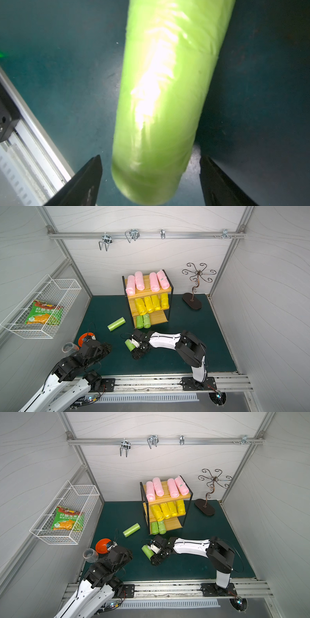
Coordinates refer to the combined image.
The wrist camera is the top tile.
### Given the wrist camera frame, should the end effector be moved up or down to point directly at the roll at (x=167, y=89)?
Up

